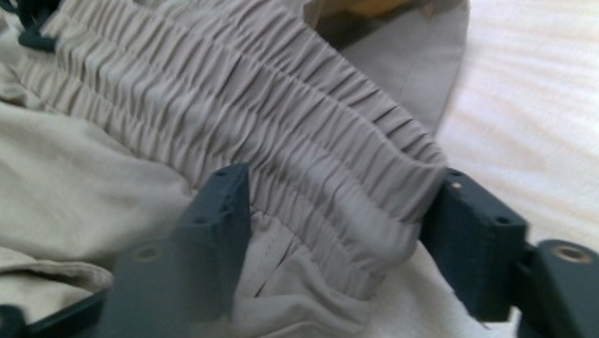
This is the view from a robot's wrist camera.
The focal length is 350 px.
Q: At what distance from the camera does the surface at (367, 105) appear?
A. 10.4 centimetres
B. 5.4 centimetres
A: A
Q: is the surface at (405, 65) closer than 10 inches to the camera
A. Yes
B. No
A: A
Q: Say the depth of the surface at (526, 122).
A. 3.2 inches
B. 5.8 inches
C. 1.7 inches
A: B
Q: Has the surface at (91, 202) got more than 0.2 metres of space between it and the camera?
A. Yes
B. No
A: B
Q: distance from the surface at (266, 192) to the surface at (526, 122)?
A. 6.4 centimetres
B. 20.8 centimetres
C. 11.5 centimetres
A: C
